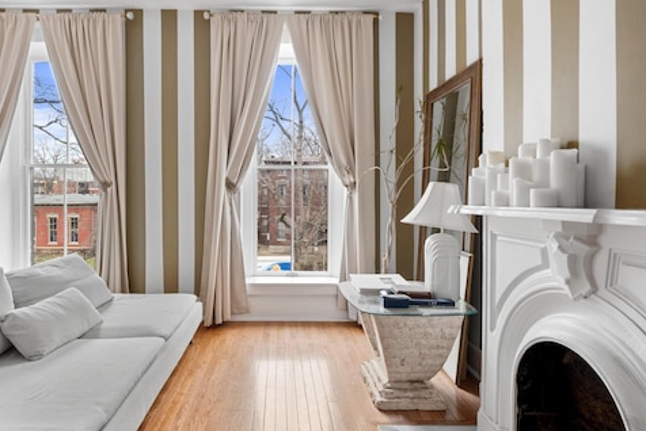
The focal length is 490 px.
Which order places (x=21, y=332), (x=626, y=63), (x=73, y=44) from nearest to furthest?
(x=626, y=63) < (x=21, y=332) < (x=73, y=44)

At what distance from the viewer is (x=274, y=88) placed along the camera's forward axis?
186 inches

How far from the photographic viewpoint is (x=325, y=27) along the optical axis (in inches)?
173

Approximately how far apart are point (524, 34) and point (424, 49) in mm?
2304

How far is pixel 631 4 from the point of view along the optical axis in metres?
1.48

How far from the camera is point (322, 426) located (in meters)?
2.57

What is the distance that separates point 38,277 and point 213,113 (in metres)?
2.04

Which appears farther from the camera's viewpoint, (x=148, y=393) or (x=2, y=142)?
(x=2, y=142)

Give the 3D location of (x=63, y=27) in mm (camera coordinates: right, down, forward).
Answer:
(-2303, -1667, 4175)

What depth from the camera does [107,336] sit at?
277 cm

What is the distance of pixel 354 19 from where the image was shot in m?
4.41

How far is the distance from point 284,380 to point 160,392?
76 cm

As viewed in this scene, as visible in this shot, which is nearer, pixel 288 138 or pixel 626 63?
pixel 626 63

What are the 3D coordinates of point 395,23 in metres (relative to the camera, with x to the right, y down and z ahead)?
(0.66, -1.77, 4.56)

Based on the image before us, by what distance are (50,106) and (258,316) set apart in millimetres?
2831

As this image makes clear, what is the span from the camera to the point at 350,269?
4.47 m

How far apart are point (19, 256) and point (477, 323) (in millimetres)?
4121

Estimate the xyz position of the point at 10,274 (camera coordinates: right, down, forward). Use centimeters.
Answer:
(-188, 36, 284)

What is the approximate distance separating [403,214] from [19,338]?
3183 millimetres

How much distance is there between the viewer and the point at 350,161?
444cm

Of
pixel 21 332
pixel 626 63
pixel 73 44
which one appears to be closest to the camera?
pixel 626 63

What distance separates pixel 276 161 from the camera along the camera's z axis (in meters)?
4.73
